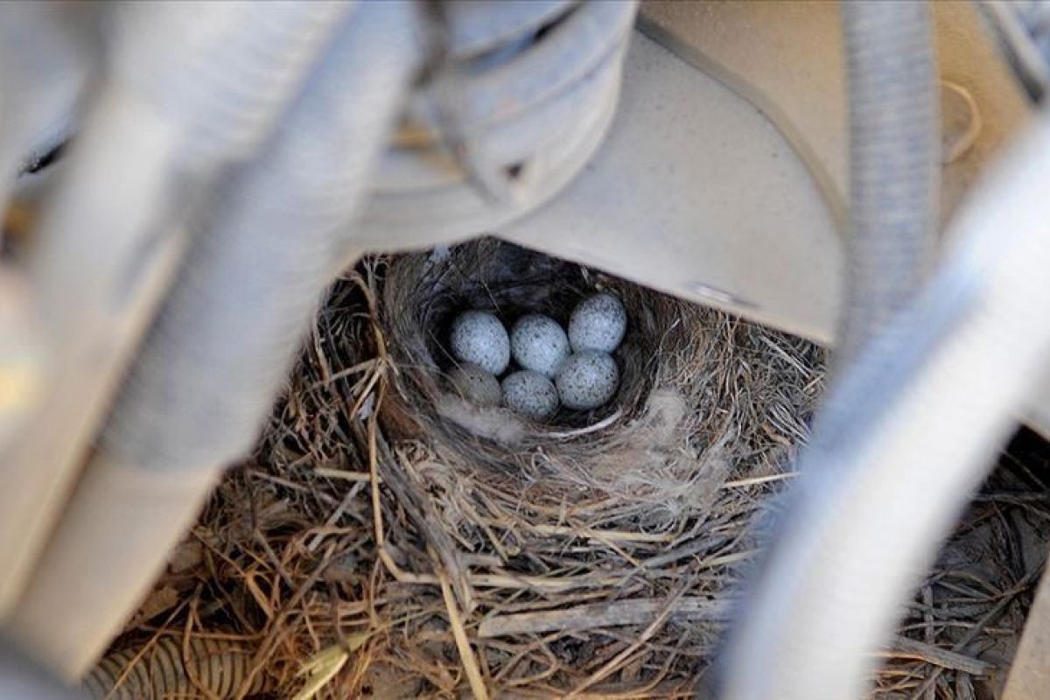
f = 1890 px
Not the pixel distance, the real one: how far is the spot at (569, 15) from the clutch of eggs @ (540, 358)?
0.296 m

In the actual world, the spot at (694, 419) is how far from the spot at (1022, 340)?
0.293 m

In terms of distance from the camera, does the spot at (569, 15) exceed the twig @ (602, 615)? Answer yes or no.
No

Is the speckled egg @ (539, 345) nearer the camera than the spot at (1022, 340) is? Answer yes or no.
No

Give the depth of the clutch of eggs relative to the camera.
0.663 m

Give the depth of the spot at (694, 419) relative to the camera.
0.616 m

